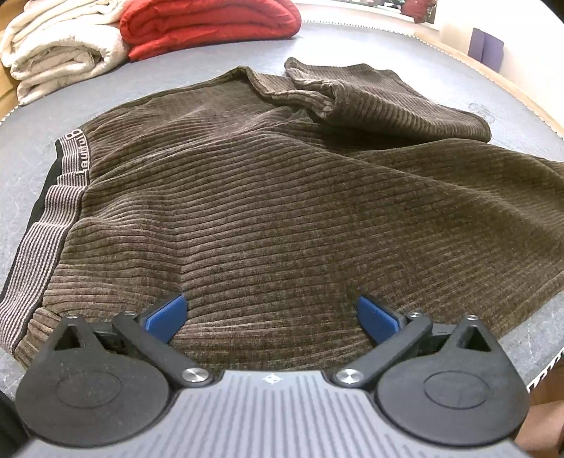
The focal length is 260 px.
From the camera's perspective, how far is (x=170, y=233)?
19.1 cm

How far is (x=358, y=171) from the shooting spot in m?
0.212

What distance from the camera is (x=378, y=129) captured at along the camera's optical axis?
22.9 centimetres

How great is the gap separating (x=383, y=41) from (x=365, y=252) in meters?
0.984

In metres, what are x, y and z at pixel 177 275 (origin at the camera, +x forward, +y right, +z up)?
(0.174, -0.071, -0.025)

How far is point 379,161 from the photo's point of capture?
22.5 cm

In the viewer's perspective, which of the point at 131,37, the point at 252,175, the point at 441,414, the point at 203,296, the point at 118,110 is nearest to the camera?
the point at 441,414

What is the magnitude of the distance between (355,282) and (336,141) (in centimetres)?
14.5

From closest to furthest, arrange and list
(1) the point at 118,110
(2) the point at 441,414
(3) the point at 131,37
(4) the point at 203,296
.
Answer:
(2) the point at 441,414, (4) the point at 203,296, (1) the point at 118,110, (3) the point at 131,37

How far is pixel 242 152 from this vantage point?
0.739 feet

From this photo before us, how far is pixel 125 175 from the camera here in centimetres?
20.7

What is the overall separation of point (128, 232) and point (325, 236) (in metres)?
0.148

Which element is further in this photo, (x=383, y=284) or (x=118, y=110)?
(x=118, y=110)

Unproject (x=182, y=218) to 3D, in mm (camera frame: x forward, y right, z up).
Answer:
(199, -77, 17)

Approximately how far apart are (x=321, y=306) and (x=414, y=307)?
0.067m

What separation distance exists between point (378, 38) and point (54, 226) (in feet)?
3.809

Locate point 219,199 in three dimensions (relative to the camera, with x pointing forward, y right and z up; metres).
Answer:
(0.207, -0.048, 0.032)

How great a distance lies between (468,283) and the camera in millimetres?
169

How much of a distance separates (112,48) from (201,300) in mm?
916

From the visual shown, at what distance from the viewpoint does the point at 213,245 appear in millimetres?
186

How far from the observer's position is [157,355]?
2.69 inches

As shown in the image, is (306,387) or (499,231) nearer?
(306,387)

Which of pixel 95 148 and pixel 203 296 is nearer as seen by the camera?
pixel 203 296
